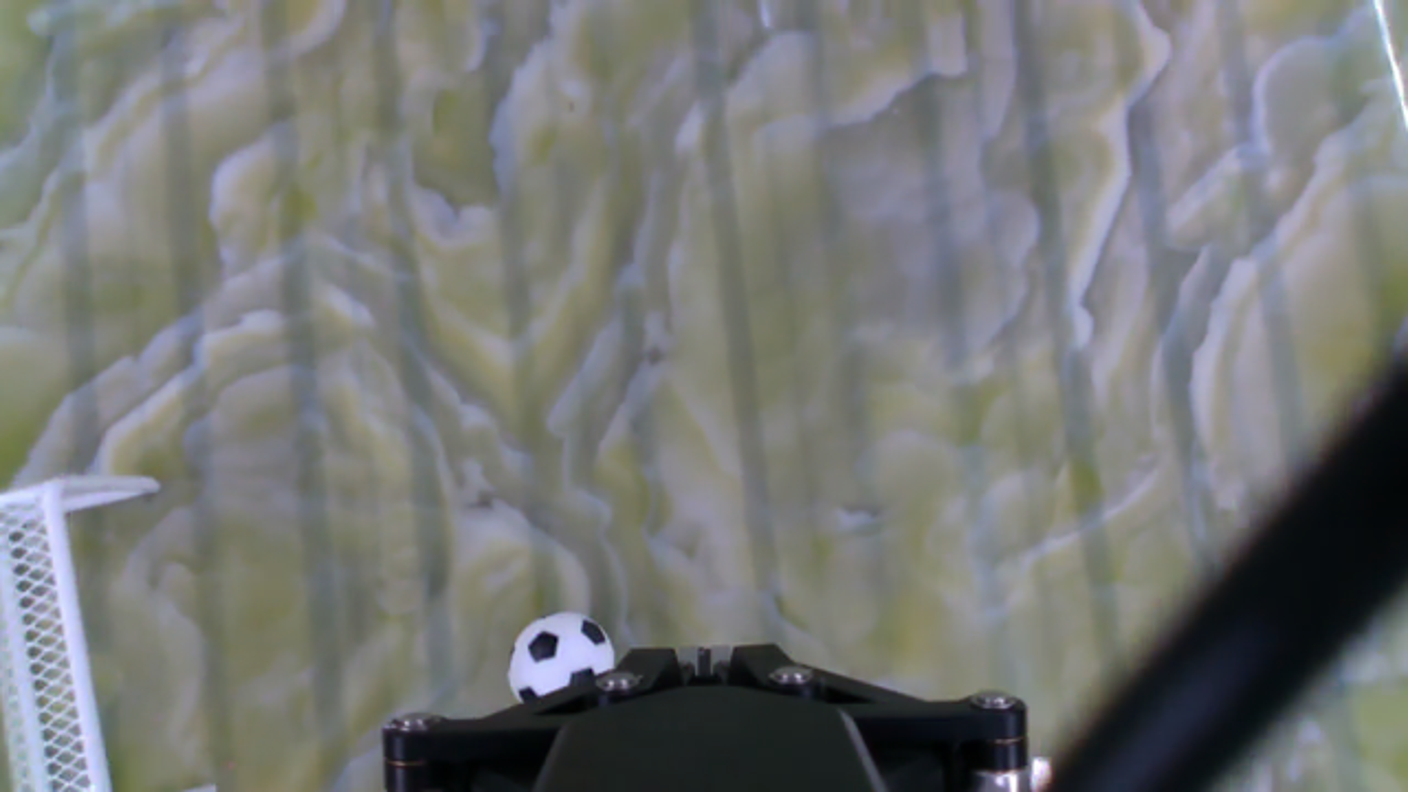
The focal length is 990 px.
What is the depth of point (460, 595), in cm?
35.9
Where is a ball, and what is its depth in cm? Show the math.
Location: (564, 652)
Endpoints: (509, 668), (607, 635)
Size in the image = sqrt((607 - 509)**2 + (668 - 635)**2) = 103 px
Real size ~ 3.4 cm
Distance from the camera = focal length * real size / size in the image = 990 * 3.4 / 103 = 32.7 cm
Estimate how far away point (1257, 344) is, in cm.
37.1
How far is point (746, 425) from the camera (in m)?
0.36
